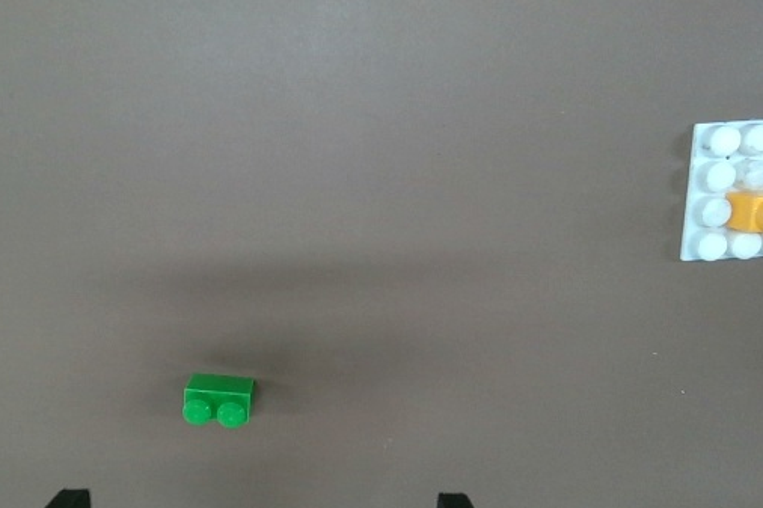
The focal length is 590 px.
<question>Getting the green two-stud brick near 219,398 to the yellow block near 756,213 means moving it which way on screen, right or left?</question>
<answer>right</answer>
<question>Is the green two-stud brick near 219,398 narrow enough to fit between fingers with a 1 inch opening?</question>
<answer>no</answer>
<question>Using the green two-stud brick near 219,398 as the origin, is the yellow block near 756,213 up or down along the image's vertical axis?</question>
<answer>up</answer>
